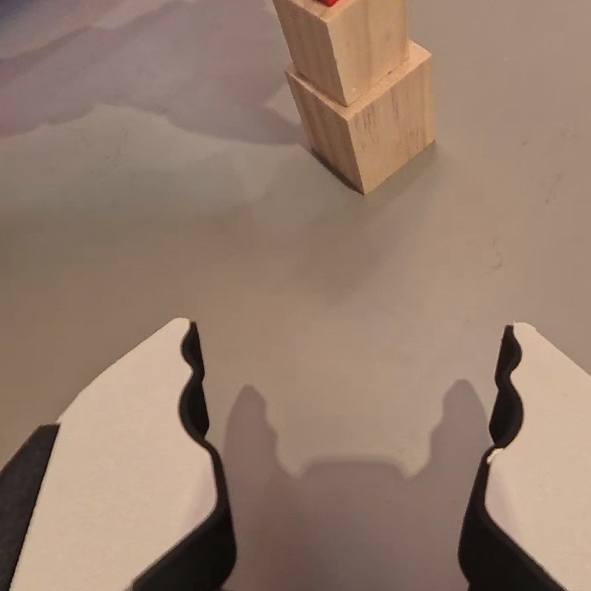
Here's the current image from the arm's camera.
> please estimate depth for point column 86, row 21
16.3 inches
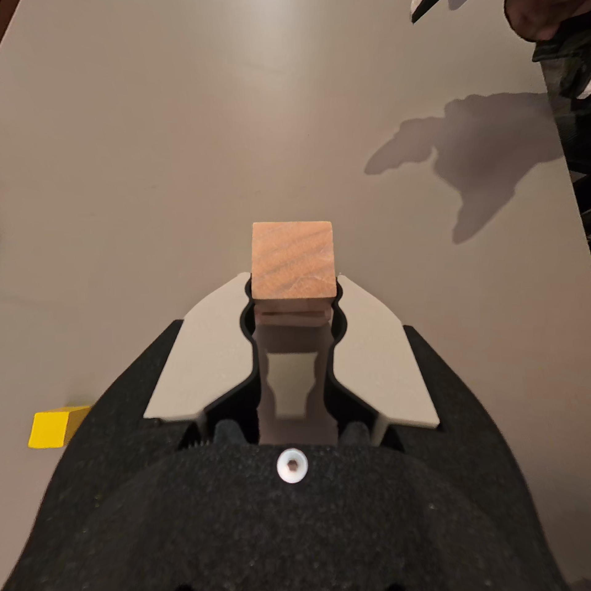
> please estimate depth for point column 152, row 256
8.1 inches
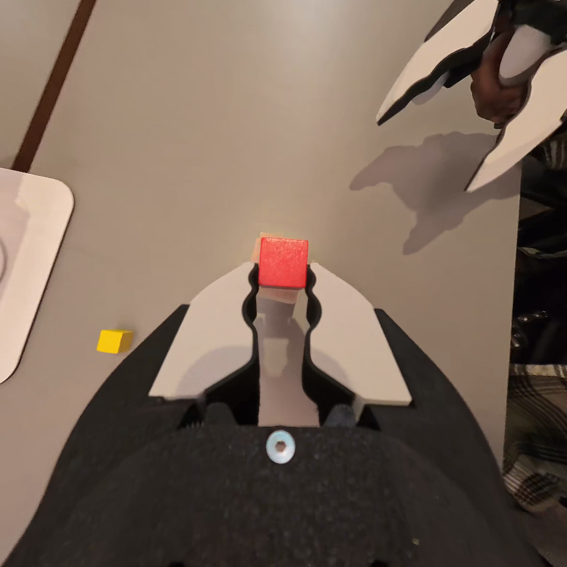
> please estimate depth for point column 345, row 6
12.8 inches
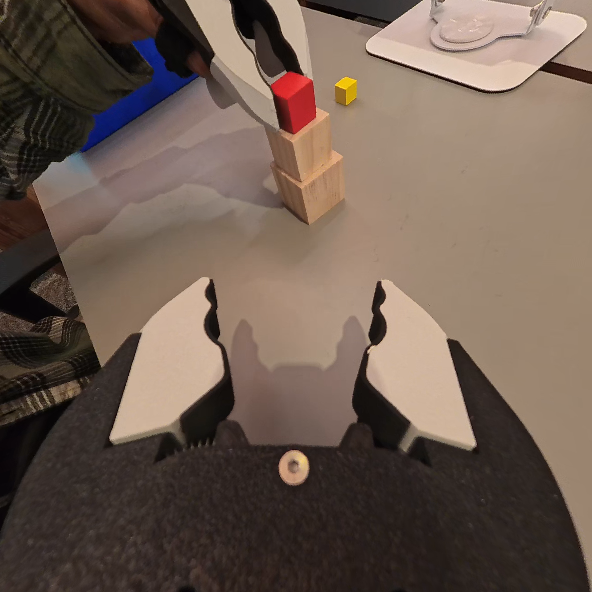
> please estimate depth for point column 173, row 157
14.3 inches
